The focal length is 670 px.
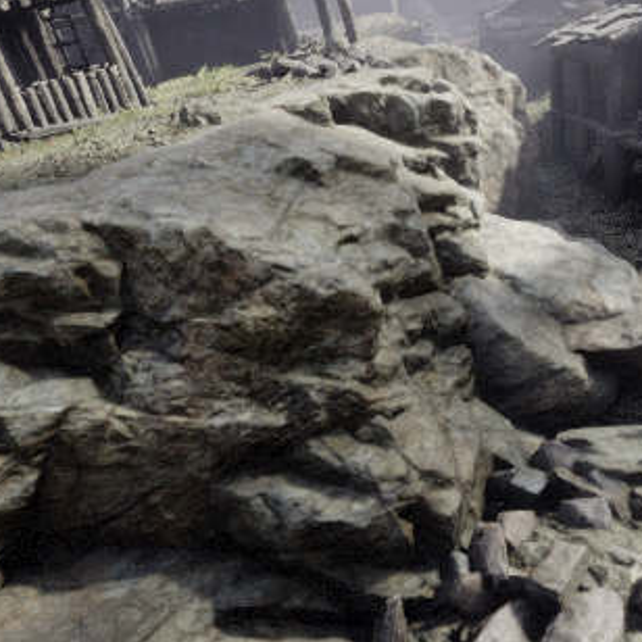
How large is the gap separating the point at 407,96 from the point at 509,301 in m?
5.50

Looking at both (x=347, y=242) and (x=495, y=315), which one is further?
(x=495, y=315)

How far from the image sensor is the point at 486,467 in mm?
10517

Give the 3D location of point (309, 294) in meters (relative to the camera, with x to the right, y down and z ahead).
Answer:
(-0.09, -0.33, 8.83)

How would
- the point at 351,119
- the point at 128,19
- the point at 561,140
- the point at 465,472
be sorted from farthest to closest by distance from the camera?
the point at 561,140
the point at 128,19
the point at 351,119
the point at 465,472

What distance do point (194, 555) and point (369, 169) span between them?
710 cm

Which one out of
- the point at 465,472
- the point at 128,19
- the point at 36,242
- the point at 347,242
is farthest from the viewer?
the point at 128,19

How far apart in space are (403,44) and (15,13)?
34.4 feet

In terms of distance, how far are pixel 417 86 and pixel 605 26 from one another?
934cm

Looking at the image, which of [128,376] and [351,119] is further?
[351,119]

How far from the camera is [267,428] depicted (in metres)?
8.97

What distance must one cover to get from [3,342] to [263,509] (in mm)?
3758

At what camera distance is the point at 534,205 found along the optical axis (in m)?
21.8

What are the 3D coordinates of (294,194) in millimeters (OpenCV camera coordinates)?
(-332, -1986, 10844)

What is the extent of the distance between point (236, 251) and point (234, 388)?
177 cm

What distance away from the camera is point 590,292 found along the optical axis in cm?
1307

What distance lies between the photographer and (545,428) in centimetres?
1207

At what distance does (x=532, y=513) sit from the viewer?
9.69 metres

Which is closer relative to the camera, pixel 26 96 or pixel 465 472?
pixel 465 472

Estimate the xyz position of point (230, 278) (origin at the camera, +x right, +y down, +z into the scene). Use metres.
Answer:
(-1.09, -0.53, 8.83)

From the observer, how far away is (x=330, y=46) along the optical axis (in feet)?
65.5

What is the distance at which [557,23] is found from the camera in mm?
27757

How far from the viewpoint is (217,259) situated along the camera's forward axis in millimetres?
8834
